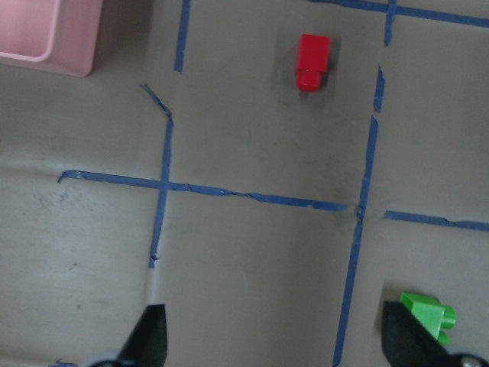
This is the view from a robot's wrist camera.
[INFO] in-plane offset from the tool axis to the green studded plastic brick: Right: 20.2 centimetres and down: 11.9 centimetres
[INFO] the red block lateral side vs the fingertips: Right
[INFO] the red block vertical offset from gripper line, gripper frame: Up: 15.6 centimetres
